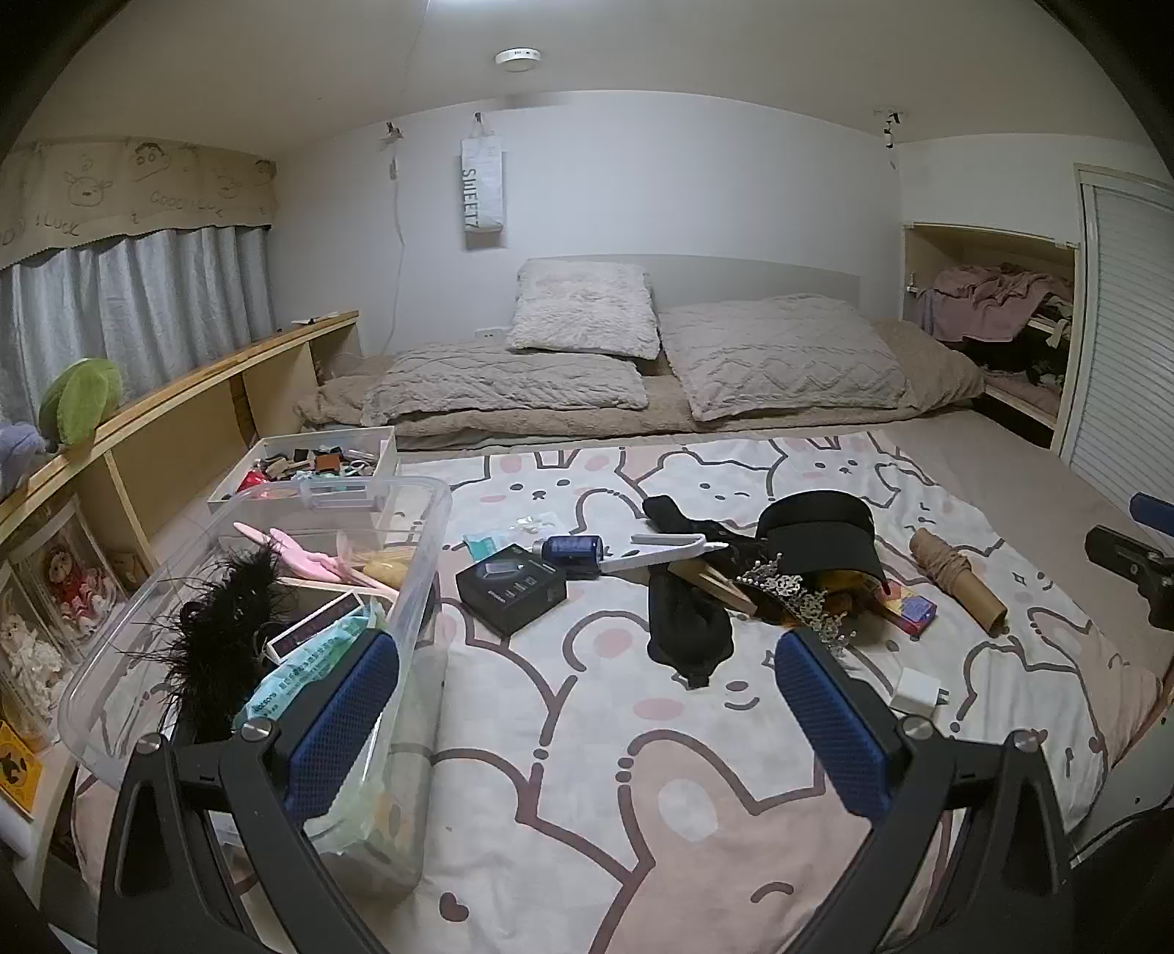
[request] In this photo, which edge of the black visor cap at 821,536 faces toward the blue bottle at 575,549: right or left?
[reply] Left.
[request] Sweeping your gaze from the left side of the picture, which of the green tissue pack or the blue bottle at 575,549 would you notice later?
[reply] The blue bottle.
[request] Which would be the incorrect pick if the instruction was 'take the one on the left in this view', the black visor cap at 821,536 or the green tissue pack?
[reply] The black visor cap.
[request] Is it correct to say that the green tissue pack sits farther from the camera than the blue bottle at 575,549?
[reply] No.
